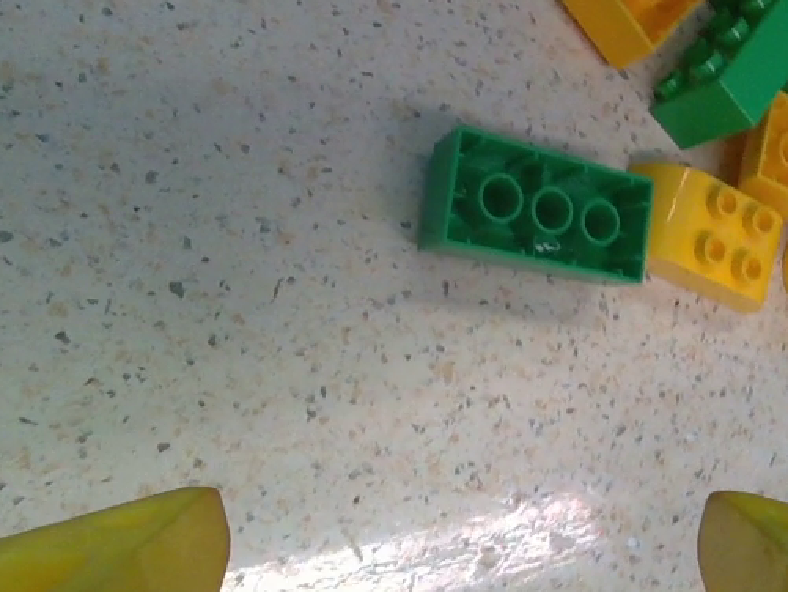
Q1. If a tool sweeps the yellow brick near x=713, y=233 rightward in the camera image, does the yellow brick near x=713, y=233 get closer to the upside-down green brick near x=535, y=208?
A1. No.

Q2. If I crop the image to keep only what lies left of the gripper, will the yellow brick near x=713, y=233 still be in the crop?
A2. No.

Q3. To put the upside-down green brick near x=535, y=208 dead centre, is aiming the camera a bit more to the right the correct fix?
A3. Yes.

